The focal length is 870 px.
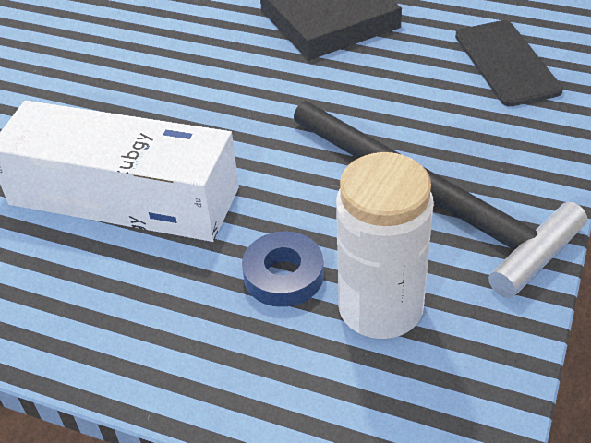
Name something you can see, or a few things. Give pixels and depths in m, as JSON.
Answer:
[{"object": "box", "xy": [118, 169], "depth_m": 0.764}, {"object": "phone", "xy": [508, 64], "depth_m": 0.947}]

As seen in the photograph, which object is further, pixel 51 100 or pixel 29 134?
pixel 51 100

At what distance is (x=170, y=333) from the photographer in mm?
728

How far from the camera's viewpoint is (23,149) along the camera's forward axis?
31.04 inches

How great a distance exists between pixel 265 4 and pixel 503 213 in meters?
0.42

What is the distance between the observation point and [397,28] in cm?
101.4

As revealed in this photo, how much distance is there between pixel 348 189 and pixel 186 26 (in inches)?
19.54

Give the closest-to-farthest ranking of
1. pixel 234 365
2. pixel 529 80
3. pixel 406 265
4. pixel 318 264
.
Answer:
pixel 406 265 → pixel 234 365 → pixel 318 264 → pixel 529 80

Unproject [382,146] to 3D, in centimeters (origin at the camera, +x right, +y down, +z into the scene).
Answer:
(8.4, -7.2, 83.9)

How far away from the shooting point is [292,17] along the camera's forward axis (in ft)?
3.26

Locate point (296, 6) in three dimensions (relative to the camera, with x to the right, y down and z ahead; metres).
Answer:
(0.002, -0.248, 1.008)

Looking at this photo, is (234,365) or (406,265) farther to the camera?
(234,365)

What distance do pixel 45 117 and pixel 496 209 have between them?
1.389ft

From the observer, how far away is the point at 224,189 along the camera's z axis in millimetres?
803

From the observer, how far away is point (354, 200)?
24.24 inches

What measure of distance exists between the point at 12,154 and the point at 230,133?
0.645ft

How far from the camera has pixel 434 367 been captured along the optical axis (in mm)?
692

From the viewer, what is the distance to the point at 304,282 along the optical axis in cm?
73.4
